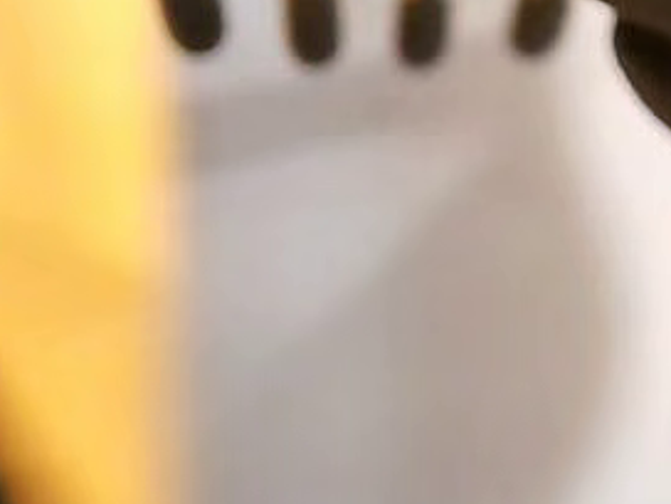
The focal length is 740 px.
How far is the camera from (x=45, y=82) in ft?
0.602

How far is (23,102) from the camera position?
176 mm

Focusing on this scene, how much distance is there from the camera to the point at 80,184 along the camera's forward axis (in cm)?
18.9

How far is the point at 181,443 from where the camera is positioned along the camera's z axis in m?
0.214

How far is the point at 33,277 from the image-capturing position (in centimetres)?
17.4

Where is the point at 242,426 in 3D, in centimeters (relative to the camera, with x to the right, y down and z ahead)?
(-2.6, 5.0, 22.2)

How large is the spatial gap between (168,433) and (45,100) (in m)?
0.094

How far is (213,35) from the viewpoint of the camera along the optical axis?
190mm

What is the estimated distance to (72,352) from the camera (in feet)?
0.593

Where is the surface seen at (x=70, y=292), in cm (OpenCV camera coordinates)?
(-6.3, 1.0, 18.3)

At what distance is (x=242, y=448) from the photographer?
221 millimetres

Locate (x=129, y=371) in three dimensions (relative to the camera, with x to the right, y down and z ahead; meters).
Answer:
(-0.052, 0.031, 0.197)

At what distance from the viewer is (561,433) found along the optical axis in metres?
0.236
